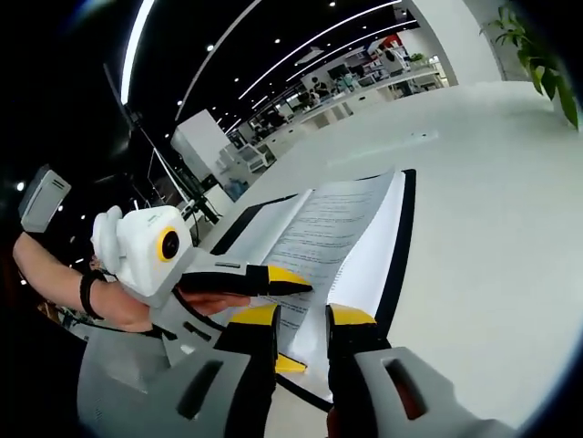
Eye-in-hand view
Can you tell me whether pixel 336,255 or pixel 256,108 is closer to the camera?
A) pixel 256,108 B) pixel 336,255
Answer:
B) pixel 336,255
Find the distance between pixel 442,331 and the camera.
A) 31 cm B) 17 cm C) 10 cm
Answer:
C) 10 cm
Camera distance of pixel 195,78?
A) 245 cm B) 468 cm C) 128 cm
Answer:
A) 245 cm
